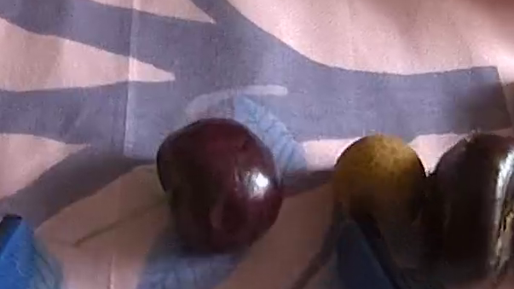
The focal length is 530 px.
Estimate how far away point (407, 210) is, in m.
0.110
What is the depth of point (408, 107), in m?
0.148
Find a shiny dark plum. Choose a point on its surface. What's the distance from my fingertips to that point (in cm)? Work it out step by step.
Where the fingertips would meet: pixel (183, 221), depth ≈ 13.1 cm
Shiny dark plum: pixel (219, 183), depth ≈ 10.7 cm
Ahead = object depth - fingertip depth = 10.7 - 13.1 = -2.4 cm
Right of the fingertips ≈ 0.7 cm
Down from the fingertips ≈ -1.4 cm
Straight-line distance = sqrt(ahead^2 + right^2 + down^2) = sqrt((-2.4)^2 + 0.7^2 + (-1.4)^2) = 2.9 cm
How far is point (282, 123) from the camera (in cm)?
14.3
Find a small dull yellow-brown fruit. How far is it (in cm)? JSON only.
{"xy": [377, 175], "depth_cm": 11.4}
